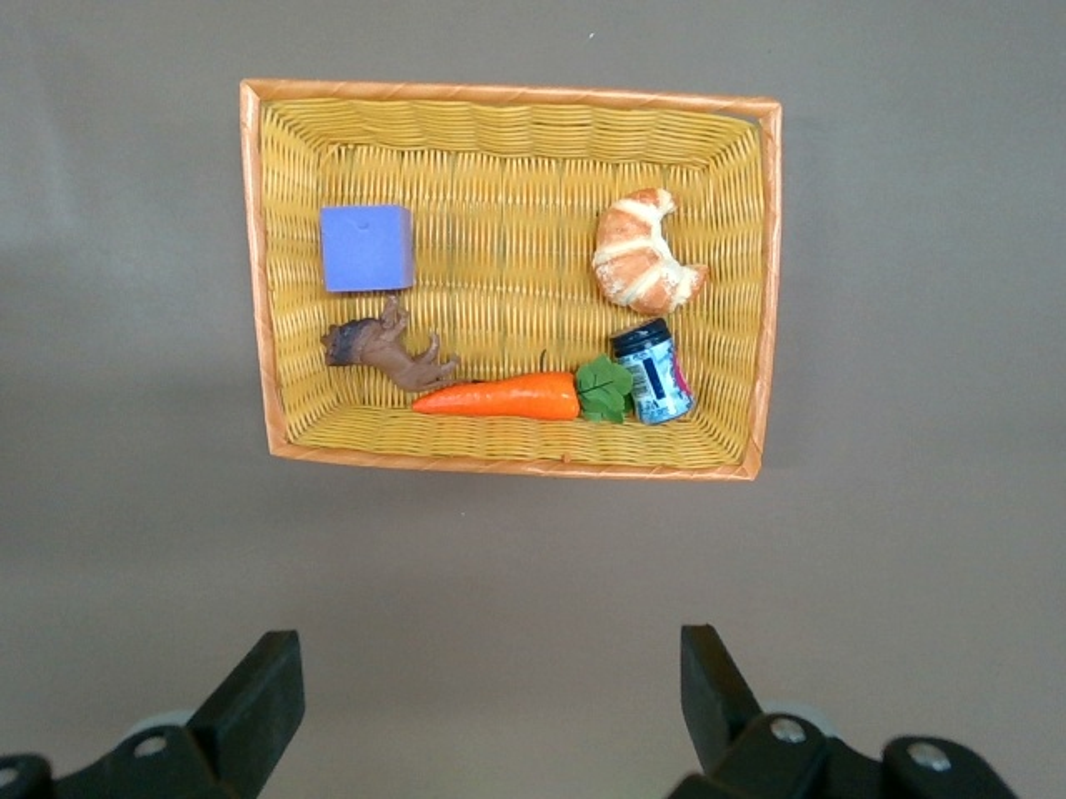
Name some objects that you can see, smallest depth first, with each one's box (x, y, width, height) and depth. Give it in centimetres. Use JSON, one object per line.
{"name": "blue block", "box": [320, 205, 93, 86], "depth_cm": 48.3}
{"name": "croissant", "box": [593, 188, 115, 127], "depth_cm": 50.2}
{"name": "brown toy animal", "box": [321, 296, 139, 97], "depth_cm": 52.5}
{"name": "orange carrot", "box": [413, 371, 167, 48], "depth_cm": 52.7}
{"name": "yellow wicker basket", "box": [242, 80, 539, 399], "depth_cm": 53.0}

